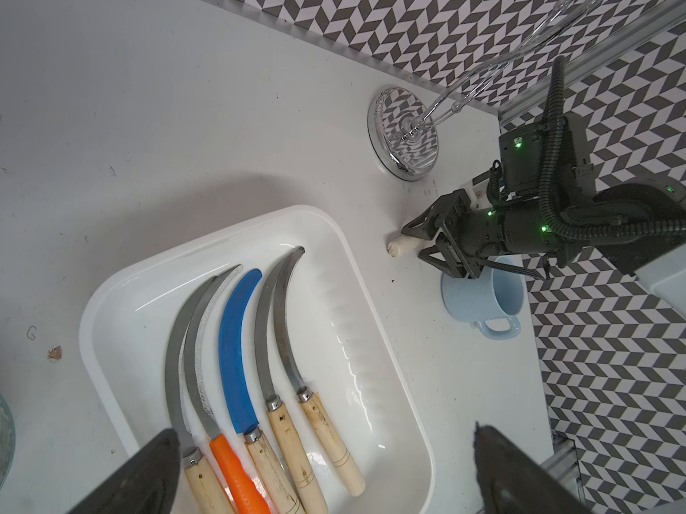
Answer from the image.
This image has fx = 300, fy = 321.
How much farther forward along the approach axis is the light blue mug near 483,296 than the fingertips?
About 12.2 inches.
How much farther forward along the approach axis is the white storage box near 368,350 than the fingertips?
About 8.8 inches.
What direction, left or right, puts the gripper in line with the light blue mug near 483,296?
For the light blue mug near 483,296, it's right.
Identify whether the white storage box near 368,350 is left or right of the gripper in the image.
Should be right.
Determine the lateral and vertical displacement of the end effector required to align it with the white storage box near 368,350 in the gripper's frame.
It's 3.0 inches right and 6.7 inches down.
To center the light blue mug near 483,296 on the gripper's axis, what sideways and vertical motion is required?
Move the gripper 10.1 inches right and 5.9 inches down.
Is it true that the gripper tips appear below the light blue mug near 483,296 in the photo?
Yes.
